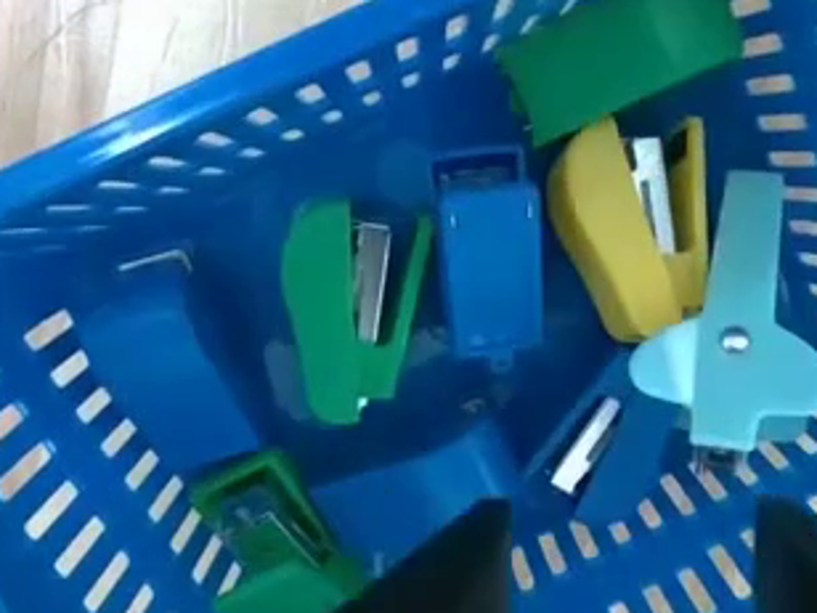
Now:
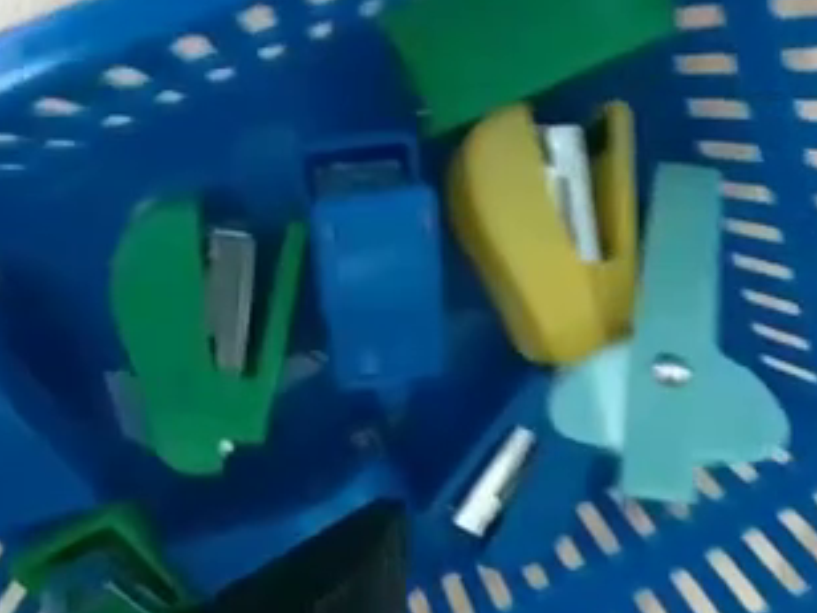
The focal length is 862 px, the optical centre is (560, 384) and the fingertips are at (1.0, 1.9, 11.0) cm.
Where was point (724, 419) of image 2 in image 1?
[780, 382]
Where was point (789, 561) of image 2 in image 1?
out of view
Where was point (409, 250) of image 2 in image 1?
[516, 239]
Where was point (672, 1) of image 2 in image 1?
[741, 33]
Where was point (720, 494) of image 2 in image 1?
[785, 464]
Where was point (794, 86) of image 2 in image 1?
out of view
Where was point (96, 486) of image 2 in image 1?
[261, 433]
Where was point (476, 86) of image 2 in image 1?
[571, 103]
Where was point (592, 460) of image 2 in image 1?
[671, 429]
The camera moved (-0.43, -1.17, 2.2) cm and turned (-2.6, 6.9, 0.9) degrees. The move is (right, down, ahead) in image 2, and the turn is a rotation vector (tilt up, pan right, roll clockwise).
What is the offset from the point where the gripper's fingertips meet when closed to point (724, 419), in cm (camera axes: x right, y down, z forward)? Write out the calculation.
Match in image 1: (780, 382)
Lens distortion: small
With the camera's turn undone = (780, 382) rotated by (2.6, -6.9, -0.9) degrees = (672, 341)
Parallax in y = 341 − 419 = -78 px
Pixels from centre = 341 − 384 = -43 px
Depth = (focal length × move down − pixels from centre × move ahead) ÷ parallax = (862 × (-1.17) − (-43) × 2.2) ÷ (-78) = (-1008.54 − (-94.6)) ÷ (-78) = -913.94 ÷ (-78) = 11.7 cm
Right of the camera = (x − centre x) × depth ÷ focal length = (724 − 560) × 11.7 ÷ 862 = 2.2 cm
Down from the camera = (y − centre y) × depth ÷ focal length = (419 − 384) × 11.7 ÷ 862 = 0.5 cm
From the fingertips = (right, down, depth) − fingertips = (2.2, 0.5, 11.7) − (1.0, 1.9, 11.0) = (1.2, -1.4, 0.7) cm
Between the fingers? maybe
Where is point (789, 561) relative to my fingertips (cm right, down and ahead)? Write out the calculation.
Match in image 1: out of view, so can't triangulate
Estimated depth ≈ 13.8 cm
Right of the camera = (x − centre x) × depth ÷ focal length = (789 − 560) × 13.8 ÷ 862 = 3.7 cm
Down from the camera = (y − centre y) × depth ÷ focal length = (561 − 384) × 13.8 ÷ 862 = 2.8 cm
From the fingertips = (right, down, depth) − fingertips = (3.7, 2.8, 13.8) − (1.0, 1.9, 11.0) = (2.7, 0.9, 2.8) cm
Between the fingers? no
